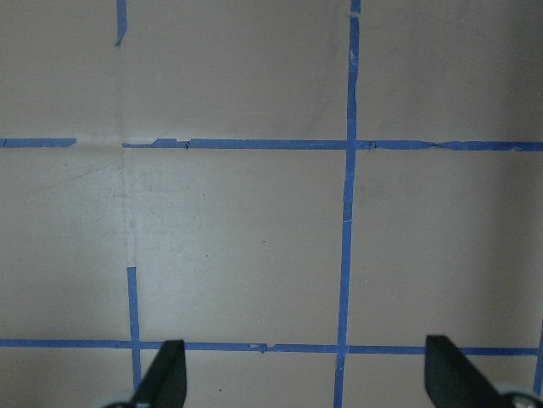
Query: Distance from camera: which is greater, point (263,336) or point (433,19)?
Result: Point (263,336)
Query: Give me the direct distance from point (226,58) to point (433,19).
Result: 218mm
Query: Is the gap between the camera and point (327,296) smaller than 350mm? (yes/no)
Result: No
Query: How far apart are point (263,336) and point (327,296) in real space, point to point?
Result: 91mm
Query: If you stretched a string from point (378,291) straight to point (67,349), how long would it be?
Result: 380mm
